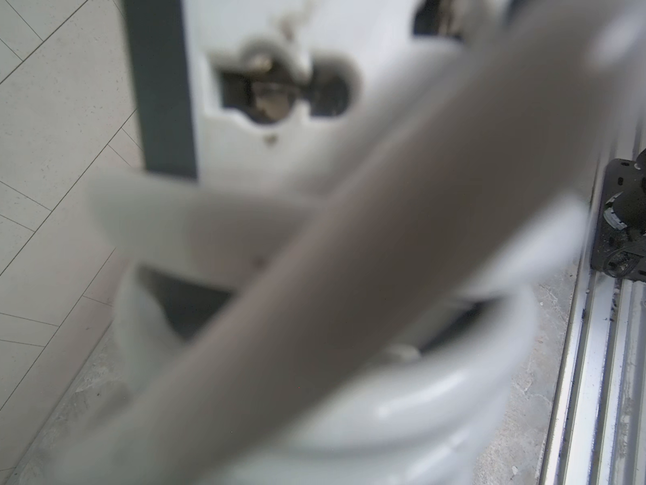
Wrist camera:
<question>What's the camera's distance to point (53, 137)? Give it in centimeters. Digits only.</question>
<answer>38.4</answer>
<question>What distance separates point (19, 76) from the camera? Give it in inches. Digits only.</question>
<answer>13.0</answer>
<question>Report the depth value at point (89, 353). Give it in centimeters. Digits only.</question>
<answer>48.0</answer>
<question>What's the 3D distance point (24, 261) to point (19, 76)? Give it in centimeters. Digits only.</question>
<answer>25.2</answer>
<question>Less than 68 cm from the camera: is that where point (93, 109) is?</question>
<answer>yes</answer>
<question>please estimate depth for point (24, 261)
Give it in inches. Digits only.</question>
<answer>15.6</answer>
